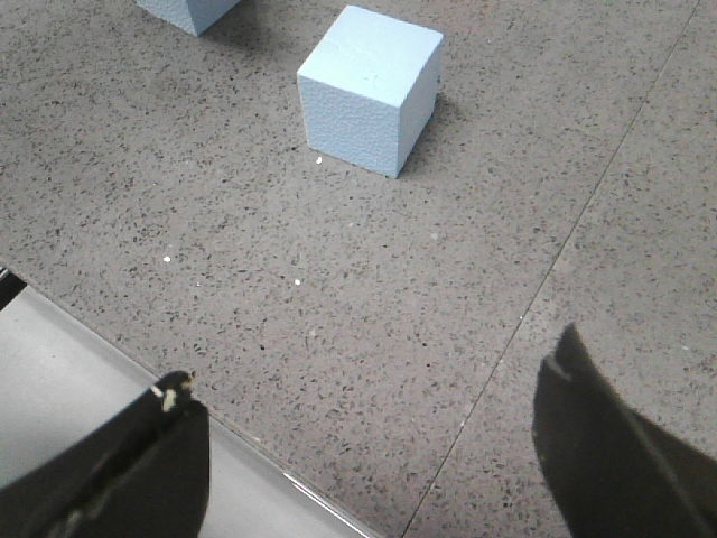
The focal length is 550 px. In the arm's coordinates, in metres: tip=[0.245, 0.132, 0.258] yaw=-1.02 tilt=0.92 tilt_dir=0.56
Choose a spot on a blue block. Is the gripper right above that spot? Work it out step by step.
Blue block: at (370, 77)
Where the gripper would land: (377, 510)
Error right in the image ≈ 0.005 m
Error up in the image ≈ 0.193 m
Image right, in the arm's axes = (cos(yaw), sin(yaw)) = (cos(-1.02), sin(-1.02)) = (0.523, -0.852)
Image up, in the arm's axes = (-sin(yaw), cos(yaw)) = (0.852, 0.523)
Move = error right × image right + error up × image up = 0.005 × (0.523, -0.852) + 0.193 × (0.852, 0.523) = (0.167, 0.097) m
Goal = tip + move = (0.245, 0.132) + (0.167, 0.097) = (0.412, 0.229) m
Length of the move = √(0.167² + 0.097²) = 0.193 m
Lined up (within 0.02 m)? 0.193 ≥ 0.02, so no
